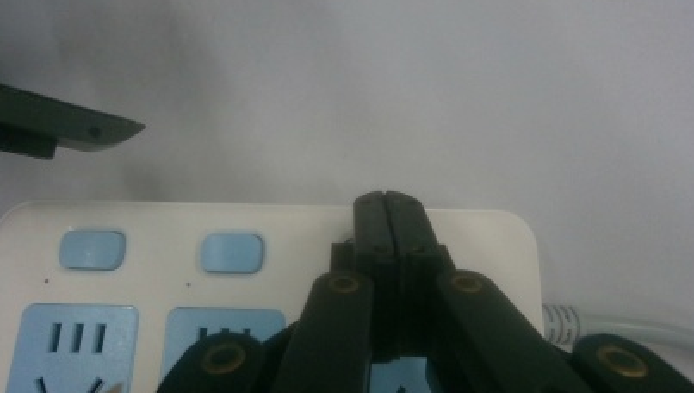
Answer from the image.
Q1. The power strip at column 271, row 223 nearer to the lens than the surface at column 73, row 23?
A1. Yes.

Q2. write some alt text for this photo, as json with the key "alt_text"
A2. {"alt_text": "a dark gripper with its jaws closed over a white power strip with blue sockets and buttons, on a pale surface"}

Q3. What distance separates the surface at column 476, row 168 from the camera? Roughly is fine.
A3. 6 inches.

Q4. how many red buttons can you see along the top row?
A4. none of the buttons are red, the two clearly visible ones are light blue.

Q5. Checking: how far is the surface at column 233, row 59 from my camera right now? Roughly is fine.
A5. 6 inches.

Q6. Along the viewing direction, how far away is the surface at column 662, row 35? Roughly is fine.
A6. 6 inches.

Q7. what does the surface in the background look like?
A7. it's a plain, pale grey-white surface with some soft shadows on it.

